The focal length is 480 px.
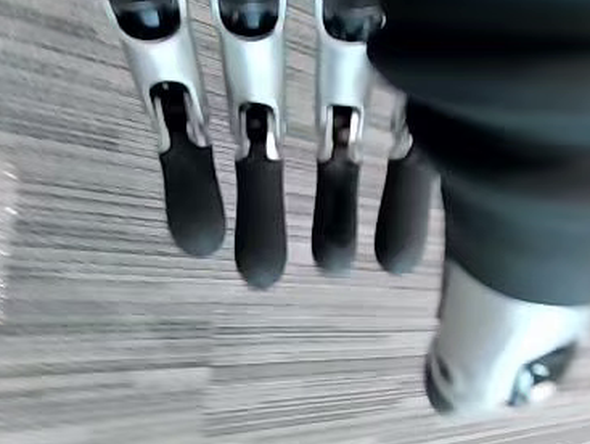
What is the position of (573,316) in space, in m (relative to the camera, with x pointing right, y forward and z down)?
(0.043, 0.073, 0.014)

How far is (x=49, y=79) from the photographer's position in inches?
22.98

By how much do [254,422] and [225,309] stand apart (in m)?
0.19

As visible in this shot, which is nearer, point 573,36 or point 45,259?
point 573,36

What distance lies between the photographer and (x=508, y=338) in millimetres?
76

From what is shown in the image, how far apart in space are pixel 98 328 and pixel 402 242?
1.860 feet

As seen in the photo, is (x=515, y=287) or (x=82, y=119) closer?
(x=515, y=287)

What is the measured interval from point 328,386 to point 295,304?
16.5 cm

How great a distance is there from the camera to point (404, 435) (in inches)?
36.53

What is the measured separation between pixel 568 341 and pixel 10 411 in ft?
2.15

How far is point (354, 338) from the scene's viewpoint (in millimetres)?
851

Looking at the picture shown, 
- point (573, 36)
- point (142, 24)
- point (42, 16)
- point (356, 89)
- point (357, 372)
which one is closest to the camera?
point (573, 36)

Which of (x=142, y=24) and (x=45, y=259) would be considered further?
(x=45, y=259)

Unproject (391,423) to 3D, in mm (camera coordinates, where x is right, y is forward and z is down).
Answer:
(185, 908, 382)

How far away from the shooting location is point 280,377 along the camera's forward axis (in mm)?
773

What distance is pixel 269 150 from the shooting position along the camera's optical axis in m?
0.14

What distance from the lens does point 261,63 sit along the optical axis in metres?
0.12

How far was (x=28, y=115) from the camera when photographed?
57.5 centimetres

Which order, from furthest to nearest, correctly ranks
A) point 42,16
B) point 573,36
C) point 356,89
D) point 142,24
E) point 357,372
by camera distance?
point 357,372
point 42,16
point 356,89
point 142,24
point 573,36

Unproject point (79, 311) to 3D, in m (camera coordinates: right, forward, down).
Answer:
(-0.265, 0.612, 0.111)

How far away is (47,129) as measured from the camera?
58.7 centimetres

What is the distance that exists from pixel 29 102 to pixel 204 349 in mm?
386

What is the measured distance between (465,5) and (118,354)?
2.176ft
